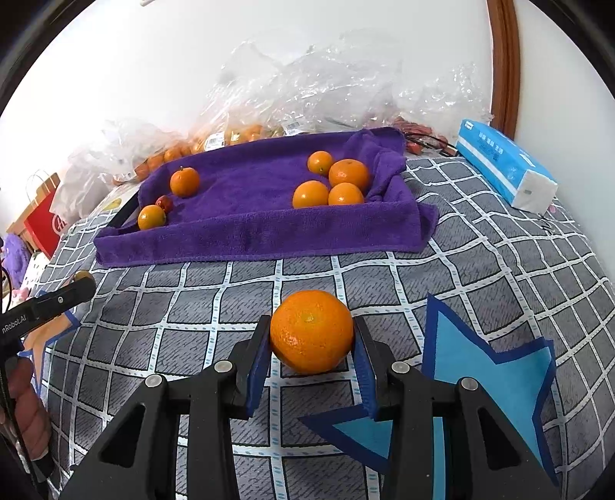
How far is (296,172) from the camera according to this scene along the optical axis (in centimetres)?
28.0

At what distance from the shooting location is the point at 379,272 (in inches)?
6.37

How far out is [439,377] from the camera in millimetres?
104

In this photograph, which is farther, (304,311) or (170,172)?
(170,172)

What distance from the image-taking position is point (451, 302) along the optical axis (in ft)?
0.44

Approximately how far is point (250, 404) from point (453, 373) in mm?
107

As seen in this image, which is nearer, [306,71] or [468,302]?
[468,302]

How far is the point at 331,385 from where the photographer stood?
0.11 metres

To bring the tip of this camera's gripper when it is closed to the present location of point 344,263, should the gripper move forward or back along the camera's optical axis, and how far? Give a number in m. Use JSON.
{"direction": "forward", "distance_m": 0.044}

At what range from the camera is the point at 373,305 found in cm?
14.5

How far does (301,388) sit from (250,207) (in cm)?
18.5

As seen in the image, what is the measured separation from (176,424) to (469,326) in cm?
16.1

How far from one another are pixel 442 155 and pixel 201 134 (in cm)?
46.4

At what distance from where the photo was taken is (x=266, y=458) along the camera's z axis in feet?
0.27

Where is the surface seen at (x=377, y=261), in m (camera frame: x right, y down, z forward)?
(0.048, -0.001, 0.168)

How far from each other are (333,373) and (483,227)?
0.19m

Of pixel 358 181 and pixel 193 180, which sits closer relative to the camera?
pixel 358 181

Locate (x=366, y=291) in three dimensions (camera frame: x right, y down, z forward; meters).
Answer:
(0.036, 0.019, 0.152)

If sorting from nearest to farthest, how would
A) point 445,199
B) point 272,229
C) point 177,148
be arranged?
1. point 272,229
2. point 445,199
3. point 177,148

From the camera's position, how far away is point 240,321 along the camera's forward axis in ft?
0.48

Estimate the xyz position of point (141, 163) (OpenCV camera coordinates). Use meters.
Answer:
(-0.346, -0.201, 0.358)

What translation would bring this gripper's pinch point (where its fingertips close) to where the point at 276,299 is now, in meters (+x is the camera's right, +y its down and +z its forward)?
(-0.025, -0.012, 0.027)

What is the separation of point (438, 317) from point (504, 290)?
0.193ft

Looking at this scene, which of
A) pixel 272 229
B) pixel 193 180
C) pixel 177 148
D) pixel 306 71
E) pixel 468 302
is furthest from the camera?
pixel 177 148

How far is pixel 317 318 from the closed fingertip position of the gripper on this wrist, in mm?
32

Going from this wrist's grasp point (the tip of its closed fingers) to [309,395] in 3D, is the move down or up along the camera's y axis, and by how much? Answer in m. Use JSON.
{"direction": "down", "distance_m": 0.031}

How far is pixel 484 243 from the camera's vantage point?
153 millimetres
